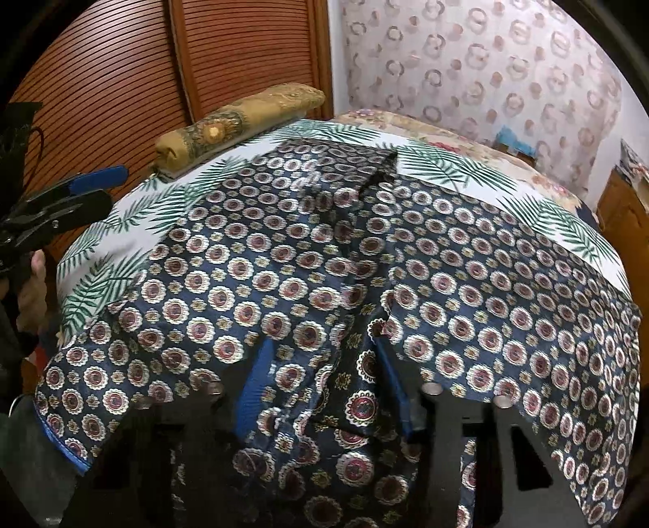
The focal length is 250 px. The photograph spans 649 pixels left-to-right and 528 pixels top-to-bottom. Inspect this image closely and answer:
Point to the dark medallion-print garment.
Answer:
[308, 252]

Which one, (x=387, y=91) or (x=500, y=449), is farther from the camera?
(x=387, y=91)

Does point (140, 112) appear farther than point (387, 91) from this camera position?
No

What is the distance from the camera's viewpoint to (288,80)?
918 mm

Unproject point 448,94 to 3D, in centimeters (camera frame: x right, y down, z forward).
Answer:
(82.4, -126.5, 129.2)

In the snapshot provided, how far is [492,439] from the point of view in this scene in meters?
0.051

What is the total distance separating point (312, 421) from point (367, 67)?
2.110 metres

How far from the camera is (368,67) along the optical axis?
1415mm

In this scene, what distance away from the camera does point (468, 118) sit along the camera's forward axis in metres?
1.334

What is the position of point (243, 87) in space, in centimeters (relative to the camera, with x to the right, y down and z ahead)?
(-32.9, -74.7, 76.7)

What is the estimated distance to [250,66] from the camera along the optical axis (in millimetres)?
730

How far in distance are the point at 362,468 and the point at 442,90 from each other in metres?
1.981

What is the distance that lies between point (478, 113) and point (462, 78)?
0.266m

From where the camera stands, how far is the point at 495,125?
125.4cm

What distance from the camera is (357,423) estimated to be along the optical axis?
0.308 ft

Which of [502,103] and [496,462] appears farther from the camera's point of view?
[502,103]

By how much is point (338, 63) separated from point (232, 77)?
1.262 meters

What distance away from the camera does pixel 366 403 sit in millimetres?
99
